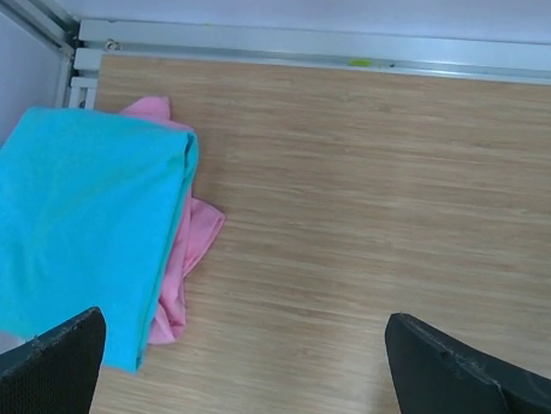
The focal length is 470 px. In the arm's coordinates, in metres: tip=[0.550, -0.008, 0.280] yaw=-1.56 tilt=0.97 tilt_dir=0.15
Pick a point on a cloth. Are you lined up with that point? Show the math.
Cloth: at (64, 231)
Going straight down, the gripper lands at: (314, 310)
Error right in the image ≈ -0.192 m
Error up in the image ≈ 0.064 m
Image right, in the arm's axes = (cos(yaw), sin(yaw)) = (cos(-1.56), sin(-1.56)) = (0.011, -1.000)
Image up, in the arm's axes = (-sin(yaw), cos(yaw)) = (1.000, 0.011)
Move = error right × image right + error up × image up = -0.192 × (0.011, -1.000) + 0.064 × (1.000, 0.011) = (0.062, 0.193) m
Target = tip + move = (0.550, -0.008) + (0.062, 0.193) = (0.612, 0.185) m
Length of the move = √(0.062² + 0.193²) = 0.203 m
Lined up (within 0.02 m)? 0.203 ≥ 0.02, so no
